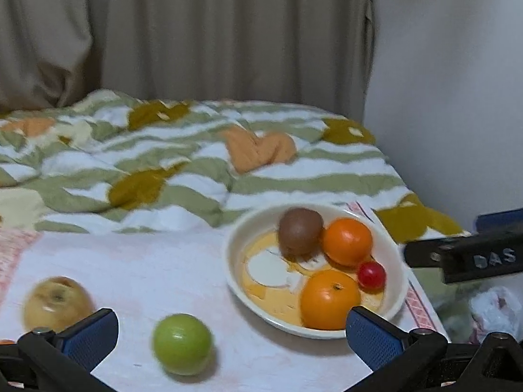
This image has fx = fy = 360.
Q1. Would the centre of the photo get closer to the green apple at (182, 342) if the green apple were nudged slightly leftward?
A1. no

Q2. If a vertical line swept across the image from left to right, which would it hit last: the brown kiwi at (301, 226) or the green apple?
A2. the brown kiwi

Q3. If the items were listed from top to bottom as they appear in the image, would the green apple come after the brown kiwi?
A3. yes

